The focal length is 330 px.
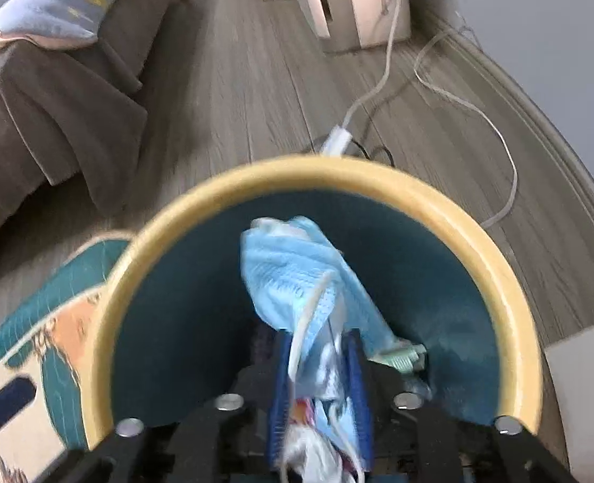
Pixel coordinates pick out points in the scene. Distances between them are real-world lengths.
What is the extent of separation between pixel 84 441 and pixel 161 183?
56.2 cm

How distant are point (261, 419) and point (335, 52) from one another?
841 millimetres

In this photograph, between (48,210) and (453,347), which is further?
(48,210)

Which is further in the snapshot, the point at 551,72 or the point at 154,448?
the point at 551,72

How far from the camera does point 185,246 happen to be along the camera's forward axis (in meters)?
0.22

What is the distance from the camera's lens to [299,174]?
0.20 m

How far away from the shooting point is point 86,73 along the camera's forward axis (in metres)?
0.52

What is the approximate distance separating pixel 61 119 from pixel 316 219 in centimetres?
57.7

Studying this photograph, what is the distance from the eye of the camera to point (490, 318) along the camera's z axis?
141 millimetres

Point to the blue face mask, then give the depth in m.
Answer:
(307,286), 0.125 m

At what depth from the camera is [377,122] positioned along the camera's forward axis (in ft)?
1.86

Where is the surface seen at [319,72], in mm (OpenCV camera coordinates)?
(48, -399, 694)

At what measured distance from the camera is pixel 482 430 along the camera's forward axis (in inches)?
2.44

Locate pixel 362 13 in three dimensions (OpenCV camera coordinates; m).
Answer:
(0.144, -0.543, 0.625)

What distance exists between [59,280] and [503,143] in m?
0.66

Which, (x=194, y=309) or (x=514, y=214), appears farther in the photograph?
(x=514, y=214)

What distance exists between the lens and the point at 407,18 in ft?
2.08

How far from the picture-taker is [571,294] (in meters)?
0.33
